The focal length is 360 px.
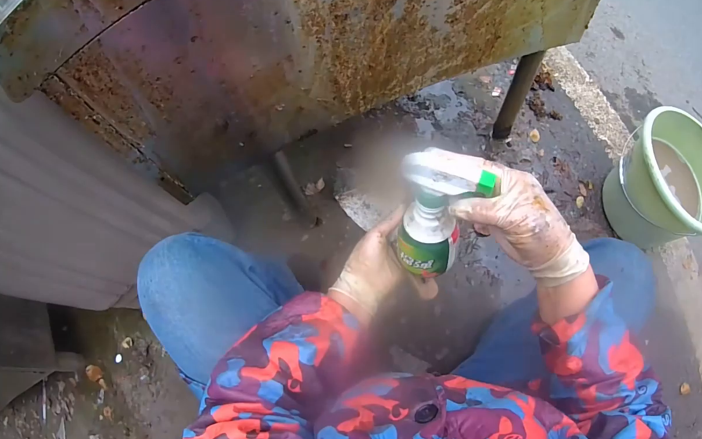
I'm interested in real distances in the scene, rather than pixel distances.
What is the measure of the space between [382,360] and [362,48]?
63.7cm

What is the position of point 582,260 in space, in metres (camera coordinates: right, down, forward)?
(0.206, 0.032, 0.267)

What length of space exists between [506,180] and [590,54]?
1.18m

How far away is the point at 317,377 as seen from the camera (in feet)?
1.16

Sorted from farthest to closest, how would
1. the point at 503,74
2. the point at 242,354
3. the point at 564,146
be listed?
the point at 503,74, the point at 564,146, the point at 242,354

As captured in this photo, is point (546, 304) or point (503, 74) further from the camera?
point (503, 74)

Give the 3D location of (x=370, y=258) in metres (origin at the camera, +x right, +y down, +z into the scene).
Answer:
(0.024, 0.048, 0.435)

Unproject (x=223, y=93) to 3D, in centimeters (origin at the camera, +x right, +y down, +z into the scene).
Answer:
(-13.7, -13.7, 34.9)

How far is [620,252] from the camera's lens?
0.38 meters

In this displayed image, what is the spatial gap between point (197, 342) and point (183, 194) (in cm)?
20.5

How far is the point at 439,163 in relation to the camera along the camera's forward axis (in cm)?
29.6

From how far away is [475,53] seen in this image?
47.5 centimetres

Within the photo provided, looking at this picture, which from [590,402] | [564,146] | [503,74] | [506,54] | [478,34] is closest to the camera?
[590,402]

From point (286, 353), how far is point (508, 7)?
0.53 m

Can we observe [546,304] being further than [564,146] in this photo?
No

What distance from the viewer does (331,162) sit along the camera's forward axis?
0.99m

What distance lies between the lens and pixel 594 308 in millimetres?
256

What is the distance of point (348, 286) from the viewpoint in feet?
1.39

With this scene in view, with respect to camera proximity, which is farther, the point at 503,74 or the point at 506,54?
the point at 503,74

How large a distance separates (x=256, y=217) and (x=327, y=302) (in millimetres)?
572

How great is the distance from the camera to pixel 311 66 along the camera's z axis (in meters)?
0.37

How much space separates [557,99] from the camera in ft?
3.09

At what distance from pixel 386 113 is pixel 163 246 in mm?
777
